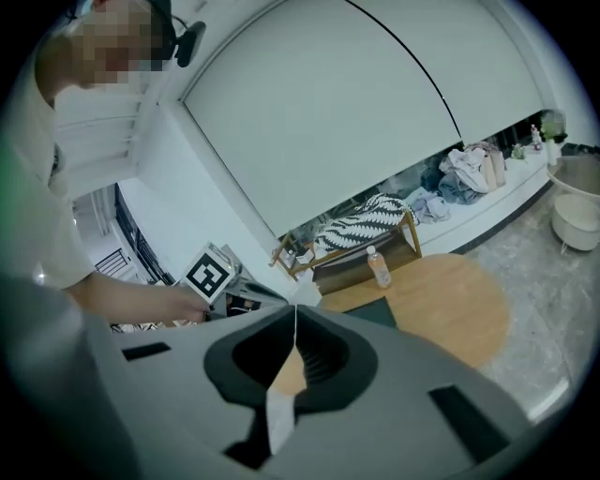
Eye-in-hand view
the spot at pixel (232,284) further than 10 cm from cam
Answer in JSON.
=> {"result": true}
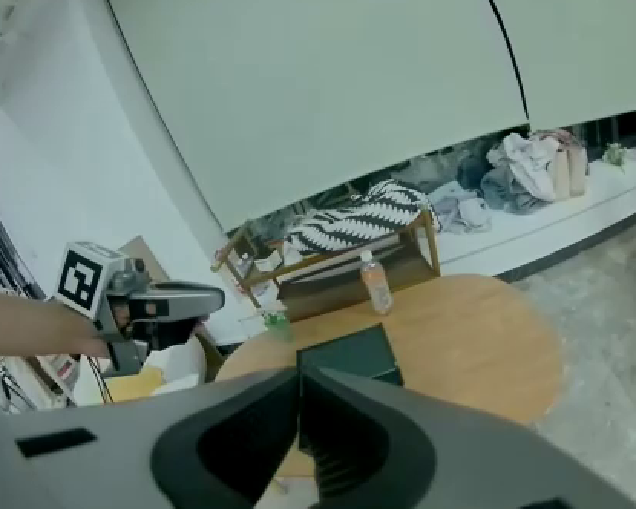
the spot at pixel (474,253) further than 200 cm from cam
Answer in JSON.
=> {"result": false}
